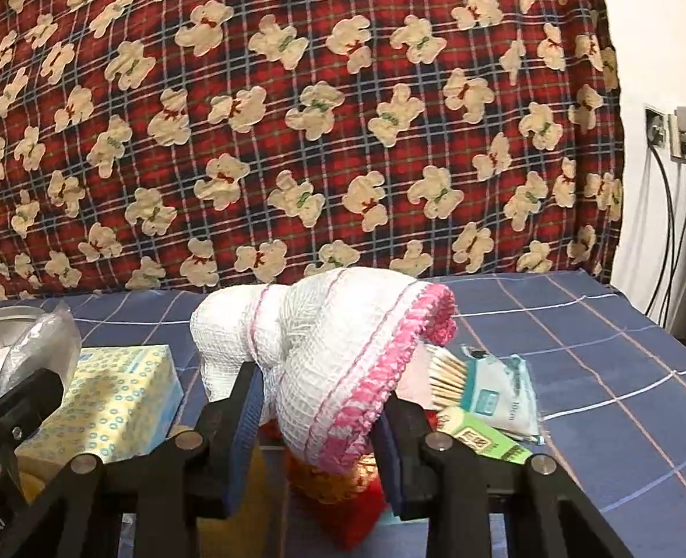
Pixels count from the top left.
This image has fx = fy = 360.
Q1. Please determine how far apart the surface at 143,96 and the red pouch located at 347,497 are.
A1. roughly 46.7 centimetres

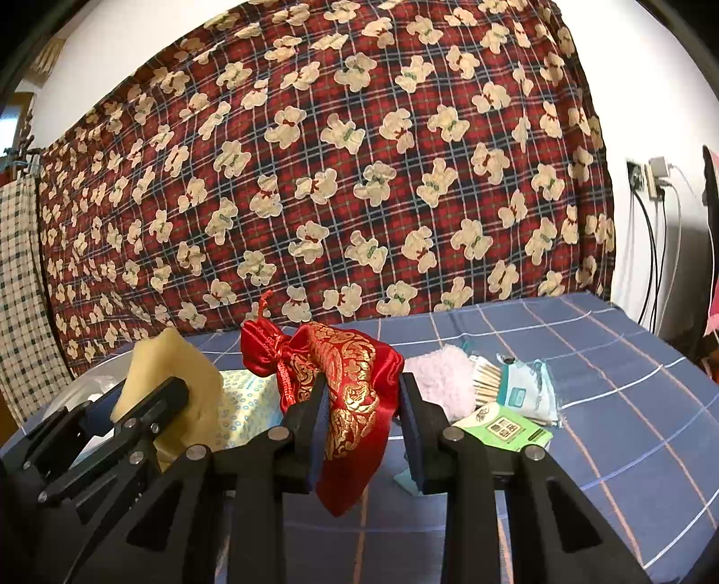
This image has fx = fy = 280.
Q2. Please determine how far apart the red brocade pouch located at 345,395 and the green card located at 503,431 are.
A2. roughly 13.6 centimetres

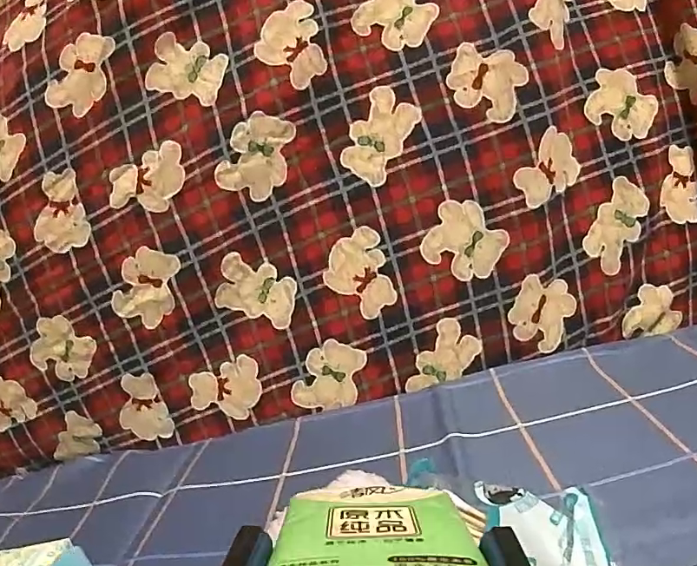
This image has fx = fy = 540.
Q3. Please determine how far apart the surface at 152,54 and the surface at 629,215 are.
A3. roughly 43.8 centimetres

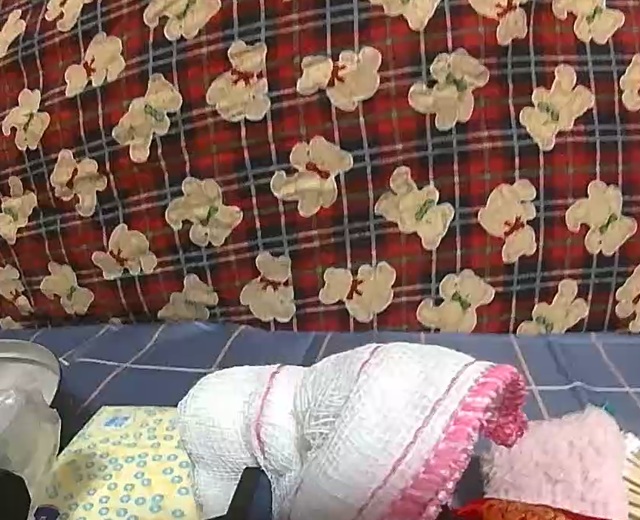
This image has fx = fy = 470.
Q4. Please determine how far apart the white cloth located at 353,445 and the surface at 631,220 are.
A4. roughly 43.0 centimetres

